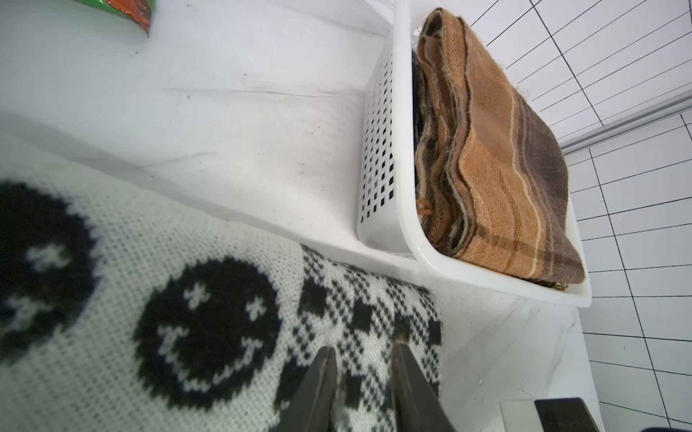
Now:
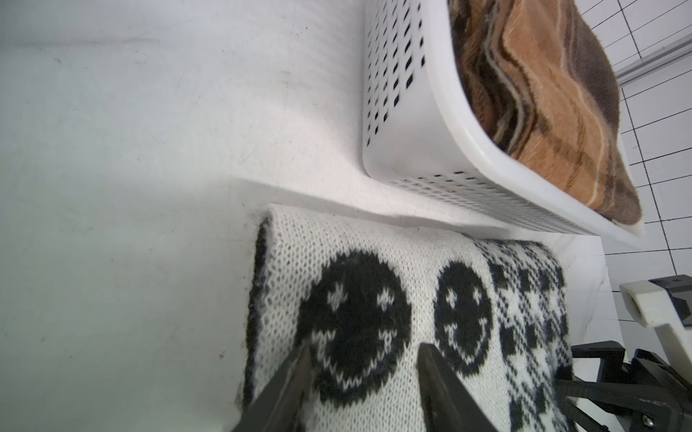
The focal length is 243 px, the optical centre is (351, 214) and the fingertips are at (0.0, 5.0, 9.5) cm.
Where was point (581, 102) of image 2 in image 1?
[524, 195]
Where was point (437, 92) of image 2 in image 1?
[402, 223]
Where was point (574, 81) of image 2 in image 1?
[523, 174]
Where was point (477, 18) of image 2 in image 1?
[441, 144]
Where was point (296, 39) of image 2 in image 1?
[310, 137]
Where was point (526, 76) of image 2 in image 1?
[471, 195]
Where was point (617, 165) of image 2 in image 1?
[555, 242]
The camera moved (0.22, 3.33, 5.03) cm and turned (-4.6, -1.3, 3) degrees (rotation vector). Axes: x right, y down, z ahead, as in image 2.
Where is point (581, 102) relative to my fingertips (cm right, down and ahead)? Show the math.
In image 1: (524, 195)
Lens distortion: small
With the camera's turn undone = (524, 195) rotated by (4.6, 1.3, -3) degrees = (533, 165)
Shift in y = 165 - 102 = 63 px
Pixels from centre = 165 - 214 = -49 px
Depth = (focal length · move down - pixels from centre · move ahead) / shift = (243 · 3.33 - (-49) · 5.03) / 63 = (809.19 - (-246.47)) / 63 = 1055.66 / 63 = 16.8 cm
Right of the camera ≈ 15.9 cm
Down from the camera ≈ -7.3 cm
From the fingertips = (right, down, depth) - fingertips = (15.9, -7.3, 16.8) - (0.0, 5.0, 9.5) = (15.9, -12.3, 7.3) cm
Between the fingers? no
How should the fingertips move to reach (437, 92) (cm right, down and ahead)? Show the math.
In image 1: (402, 223)
Lens distortion: small, but non-square pixels can throw off triangulation
Depth ≈ 8.9 cm
Right of the camera ≈ 3.1 cm
Down from the camera ≈ -4.2 cm
From the fingertips = (right, down, depth) - fingertips = (3.1, -4.2, 8.9) - (0.0, 5.0, 9.5) = (3.1, -9.2, -0.6) cm
Between the fingers? no
